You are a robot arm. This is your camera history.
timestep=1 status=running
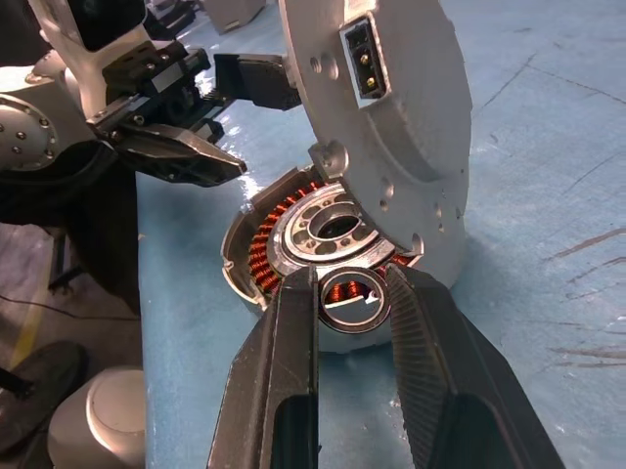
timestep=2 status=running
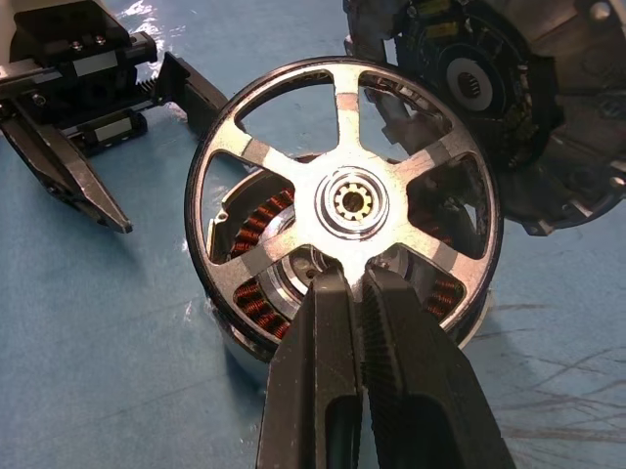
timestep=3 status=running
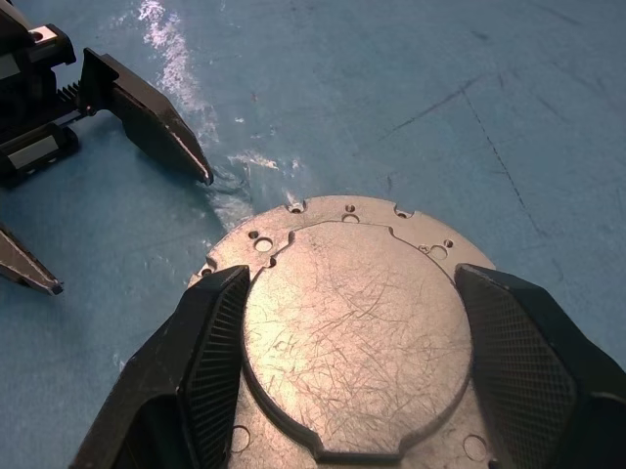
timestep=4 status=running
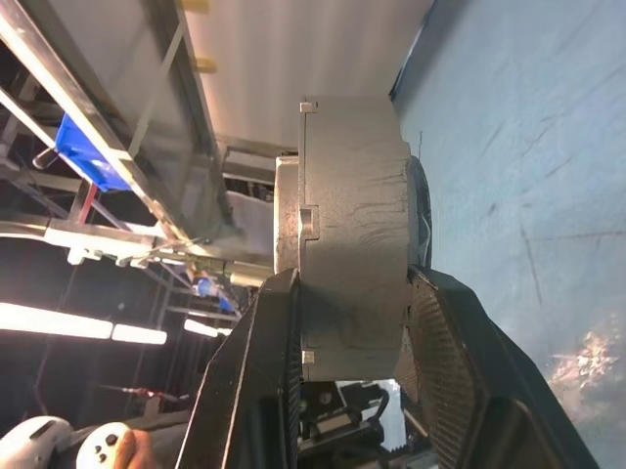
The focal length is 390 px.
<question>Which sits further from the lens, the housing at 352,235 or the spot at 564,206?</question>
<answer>The spot at 564,206</answer>
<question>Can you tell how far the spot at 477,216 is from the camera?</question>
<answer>0.320 metres</answer>
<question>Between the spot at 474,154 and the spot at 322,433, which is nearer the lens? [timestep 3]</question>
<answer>The spot at 322,433</answer>
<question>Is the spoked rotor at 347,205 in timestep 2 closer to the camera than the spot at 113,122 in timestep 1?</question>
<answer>Yes</answer>
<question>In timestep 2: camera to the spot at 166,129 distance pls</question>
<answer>0.236 metres</answer>
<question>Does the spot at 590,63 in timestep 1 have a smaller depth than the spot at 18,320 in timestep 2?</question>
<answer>No</answer>
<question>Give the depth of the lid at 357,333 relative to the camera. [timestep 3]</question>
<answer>0.091 metres</answer>
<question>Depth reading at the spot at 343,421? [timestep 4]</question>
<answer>0.209 metres</answer>
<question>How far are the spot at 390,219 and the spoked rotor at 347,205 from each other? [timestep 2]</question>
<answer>0.011 metres</answer>
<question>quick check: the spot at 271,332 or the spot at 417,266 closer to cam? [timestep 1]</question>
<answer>The spot at 271,332</answer>
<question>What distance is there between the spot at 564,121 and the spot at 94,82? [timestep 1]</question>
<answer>0.216 metres</answer>
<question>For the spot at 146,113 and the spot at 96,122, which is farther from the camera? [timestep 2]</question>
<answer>The spot at 146,113</answer>
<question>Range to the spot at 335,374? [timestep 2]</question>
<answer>0.062 metres</answer>
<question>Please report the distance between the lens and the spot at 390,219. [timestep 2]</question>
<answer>0.098 metres</answer>
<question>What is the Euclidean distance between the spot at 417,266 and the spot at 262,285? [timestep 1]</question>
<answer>0.056 metres</answer>
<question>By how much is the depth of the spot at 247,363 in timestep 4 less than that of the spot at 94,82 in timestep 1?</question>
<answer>0.112 metres</answer>
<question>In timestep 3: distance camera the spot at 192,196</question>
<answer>0.183 metres</answer>
